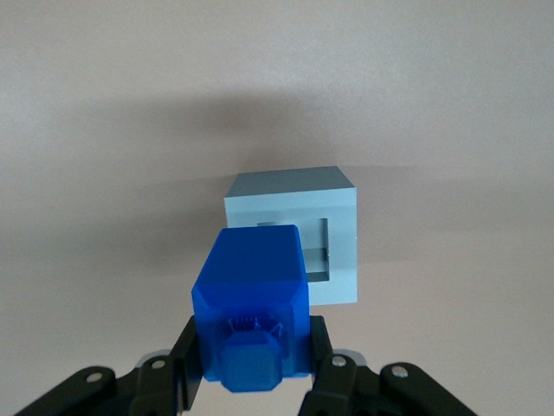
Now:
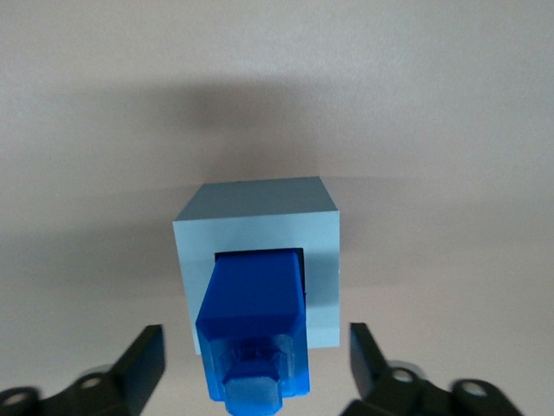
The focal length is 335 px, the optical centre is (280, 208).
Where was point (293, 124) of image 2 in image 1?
[310, 122]
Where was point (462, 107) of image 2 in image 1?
[451, 105]
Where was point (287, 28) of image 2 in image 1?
[304, 43]
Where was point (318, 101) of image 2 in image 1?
[331, 103]
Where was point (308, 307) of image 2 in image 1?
[330, 269]
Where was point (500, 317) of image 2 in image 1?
[493, 287]
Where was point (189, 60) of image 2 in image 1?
[223, 71]
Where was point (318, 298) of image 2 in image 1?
[339, 261]
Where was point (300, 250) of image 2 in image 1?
[325, 220]
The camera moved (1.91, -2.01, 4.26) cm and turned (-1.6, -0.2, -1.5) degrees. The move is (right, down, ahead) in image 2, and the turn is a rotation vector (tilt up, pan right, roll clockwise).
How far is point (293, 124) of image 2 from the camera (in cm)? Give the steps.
In image 1: (310, 122)
Lens distortion: small
Without the rotation = (310, 122) rotated by (1.6, 0.2, 1.5) degrees = (314, 113)
Disparity in x = 314 − 293 = 21 px
Pixels from centre = 314 − 280 = 34 px
Depth = (focal length × move right − pixels from centre × move ahead) ÷ disparity = (335 × 1.91 − 34 × 4.26) ÷ 21 = (639.85 − 144.84) ÷ 21 = 495.01 ÷ 21 = 23.6 cm
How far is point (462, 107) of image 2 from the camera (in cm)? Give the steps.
In image 1: (451, 105)
Lens distortion: small
Without the rotation = (451, 105) rotated by (1.6, 0.2, 1.5) degrees = (457, 99)
Disparity in y = 99 − 107 = -8 px, too small to triangulate
Estimated depth ≈ 23.5 cm
